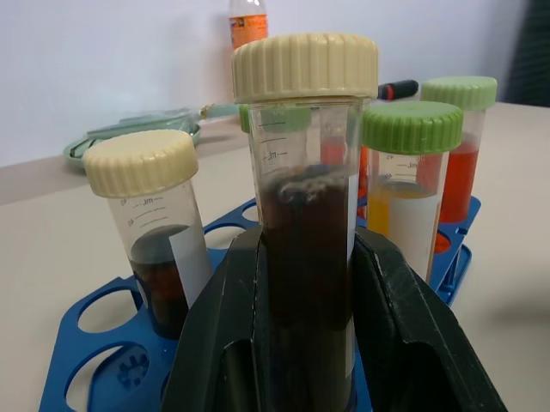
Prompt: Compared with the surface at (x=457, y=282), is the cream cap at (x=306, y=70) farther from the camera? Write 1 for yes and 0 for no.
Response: 0

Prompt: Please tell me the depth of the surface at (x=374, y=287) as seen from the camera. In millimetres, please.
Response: Approximately 69 millimetres.

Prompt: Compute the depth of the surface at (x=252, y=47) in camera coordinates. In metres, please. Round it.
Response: The surface at (x=252, y=47) sits about 0.07 metres away.

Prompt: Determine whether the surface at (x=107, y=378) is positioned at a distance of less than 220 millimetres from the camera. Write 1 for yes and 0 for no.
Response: 1

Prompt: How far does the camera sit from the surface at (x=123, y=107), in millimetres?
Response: 569 millimetres.

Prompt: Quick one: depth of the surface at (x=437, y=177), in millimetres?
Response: Looks like 121 millimetres.

